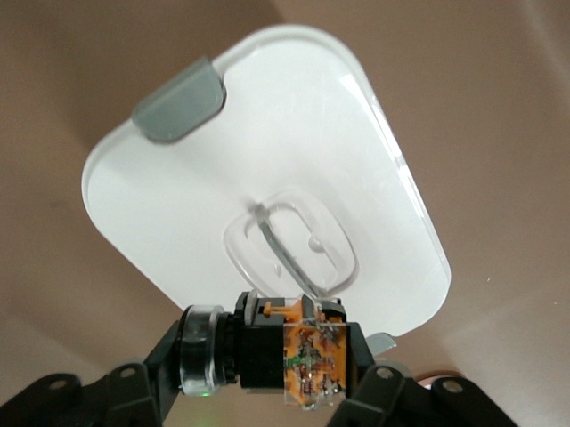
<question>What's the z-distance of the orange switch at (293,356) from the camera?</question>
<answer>Somewhere near 0.130m.</answer>
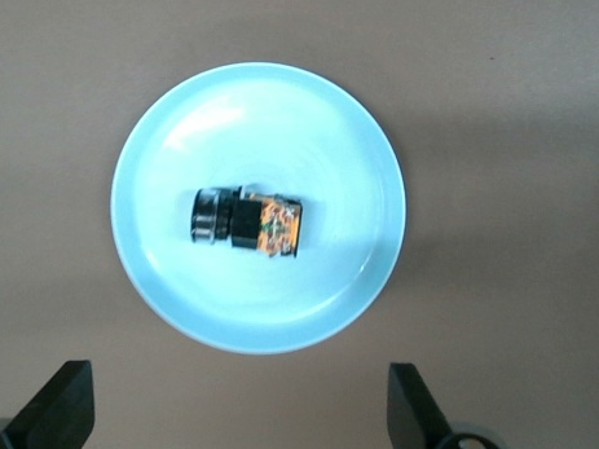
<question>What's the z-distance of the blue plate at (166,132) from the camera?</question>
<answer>Somewhere near 0.311m.</answer>
